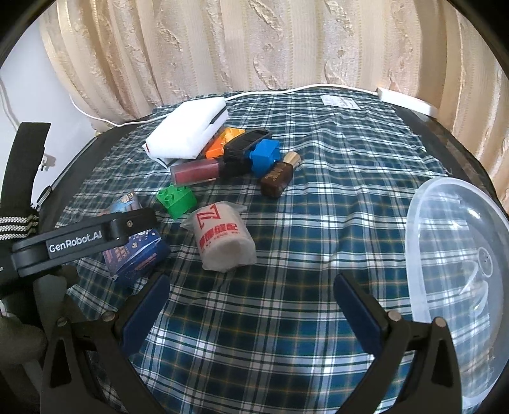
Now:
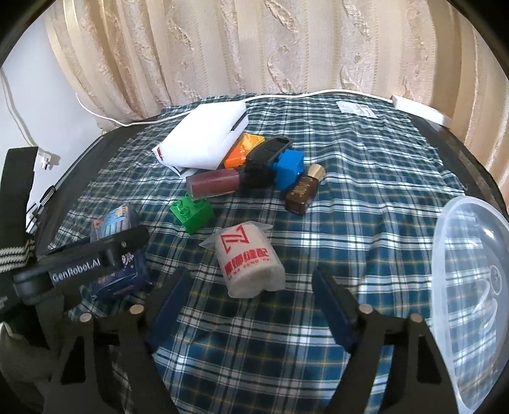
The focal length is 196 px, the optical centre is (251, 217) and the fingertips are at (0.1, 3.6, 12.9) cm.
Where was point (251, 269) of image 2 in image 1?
[220, 241]
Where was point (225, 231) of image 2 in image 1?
[201, 210]
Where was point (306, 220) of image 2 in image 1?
[280, 202]
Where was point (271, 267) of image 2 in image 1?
[239, 240]
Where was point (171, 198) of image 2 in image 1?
[159, 189]
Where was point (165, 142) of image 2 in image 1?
[150, 137]
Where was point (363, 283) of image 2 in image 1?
[335, 259]
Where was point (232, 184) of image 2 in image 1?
[212, 172]
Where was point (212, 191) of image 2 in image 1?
[193, 178]
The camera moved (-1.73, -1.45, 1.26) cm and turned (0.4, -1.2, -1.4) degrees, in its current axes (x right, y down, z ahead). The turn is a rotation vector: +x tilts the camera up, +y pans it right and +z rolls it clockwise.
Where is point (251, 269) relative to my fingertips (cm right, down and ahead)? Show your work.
In image 1: (220, 241)
Lens distortion: small
Corrected for the turn = (220, 241) rotated by (-0.4, 1.2, 1.4) degrees = (224, 242)
Disparity in x = 224 - 251 = -27 px
Pixels from centre = 224 - 251 = -27 px
Depth = (focal length * move right - pixels from centre * move ahead) / disparity = (196 * (-1.73) - (-27) * 1.26) / (-27) = (-339.08 - (-34.02)) / (-27) = -305.06 / (-27) = 11.3 cm
Right of the camera = (x - centre x) * depth / focal length = (251 - 251) * 11.3 / 196 = 0.0 cm
Down from the camera = (y - centre y) * depth / focal length = (269 - 217) * 11.3 / 196 = 3.0 cm
From the fingertips = (right, down, depth) - fingertips = (0.0, 3.0, 11.3) - (0.1, 3.6, 12.9) = (-0.1, -0.6, -1.6) cm
Between the fingers? yes
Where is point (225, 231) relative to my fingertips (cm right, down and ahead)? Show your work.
In image 1: (201, 210)
Lens distortion: small
Corrected for the turn = (201, 210) rotated by (-0.4, 1.2, 1.4) degrees = (206, 210)
Disparity in y = 210 - 231 = -21 px
Pixels from centre = 210 - 217 = -7 px
Depth = (focal length * move down - pixels from centre * move ahead) / disparity = (196 * (-1.45) - (-7) * 1.26) / (-21) = (-284.2 - (-8.82)) / (-21) = -275.38 / (-21) = 13.1 cm
Right of the camera = (x - centre x) * depth / focal length = (225 - 251) * 13.1 / 196 = -1.7 cm
Down from the camera = (y - centre y) * depth / focal length = (231 - 217) * 13.1 / 196 = 0.9 cm
From the fingertips = (right, down, depth) - fingertips = (-1.7, 0.9, 13.1) - (0.1, 3.6, 12.9) = (-1.8, -2.7, 0.2) cm
Between the fingers? no
